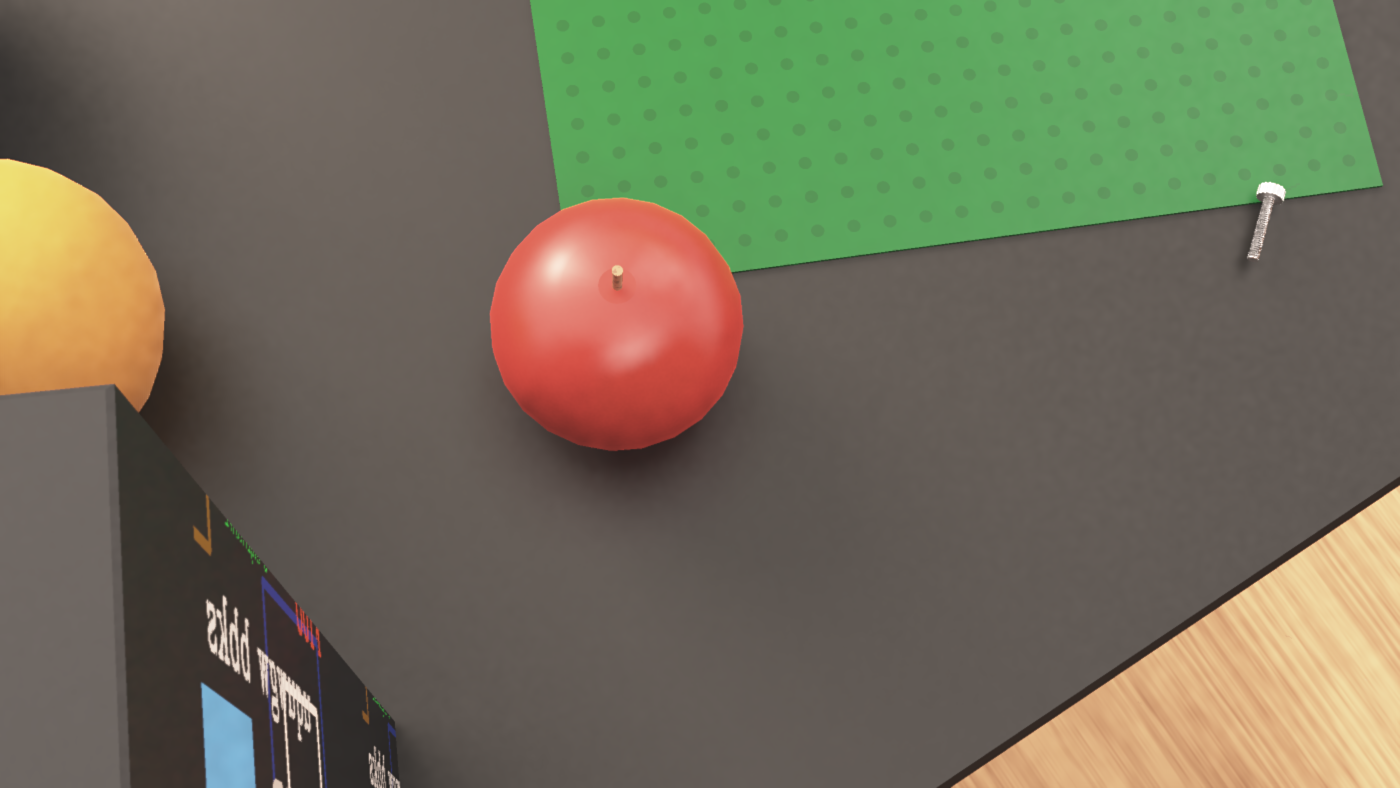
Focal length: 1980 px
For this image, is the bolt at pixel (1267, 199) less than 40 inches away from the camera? Yes
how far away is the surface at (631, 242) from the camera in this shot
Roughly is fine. I'd say 18 inches.
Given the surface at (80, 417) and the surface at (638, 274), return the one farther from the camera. I'd go with the surface at (638, 274).
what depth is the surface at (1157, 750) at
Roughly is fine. 55 inches from the camera.
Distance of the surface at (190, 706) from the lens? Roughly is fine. Its depth is about 9 inches.
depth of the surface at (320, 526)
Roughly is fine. Roughly 19 inches.
